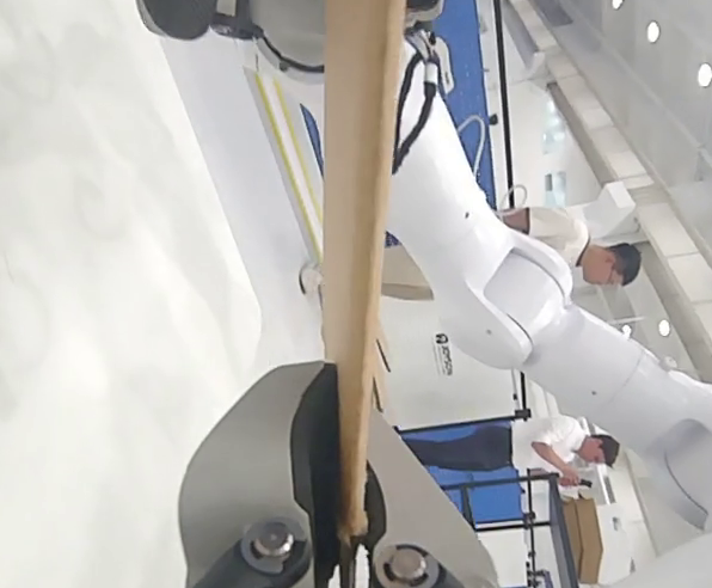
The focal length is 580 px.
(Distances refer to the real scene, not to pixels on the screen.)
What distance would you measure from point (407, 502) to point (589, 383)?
50.2cm

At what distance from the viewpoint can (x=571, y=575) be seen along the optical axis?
182.9 cm

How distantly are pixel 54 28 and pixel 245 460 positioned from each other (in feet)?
1.414

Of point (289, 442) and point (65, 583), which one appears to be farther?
point (65, 583)

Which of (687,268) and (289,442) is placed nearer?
(289,442)

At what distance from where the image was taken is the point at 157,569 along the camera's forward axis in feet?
1.340

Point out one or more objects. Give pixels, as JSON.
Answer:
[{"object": "carton", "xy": [366, 135]}]

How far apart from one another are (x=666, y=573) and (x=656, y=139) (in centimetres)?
656.5

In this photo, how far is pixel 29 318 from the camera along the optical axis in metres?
0.337

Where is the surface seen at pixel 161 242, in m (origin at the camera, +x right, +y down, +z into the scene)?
(-0.173, -0.046, 0.526)

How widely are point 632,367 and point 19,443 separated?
1.684 ft

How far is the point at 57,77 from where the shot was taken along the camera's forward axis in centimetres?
41.8

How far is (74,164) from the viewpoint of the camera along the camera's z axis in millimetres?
416

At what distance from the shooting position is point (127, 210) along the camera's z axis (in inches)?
18.72

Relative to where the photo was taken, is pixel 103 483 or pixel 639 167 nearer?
pixel 103 483

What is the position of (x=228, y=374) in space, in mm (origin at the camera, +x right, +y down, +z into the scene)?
(-140, 88, 627)

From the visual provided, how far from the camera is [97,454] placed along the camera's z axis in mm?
370

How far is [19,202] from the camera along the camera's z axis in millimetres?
352
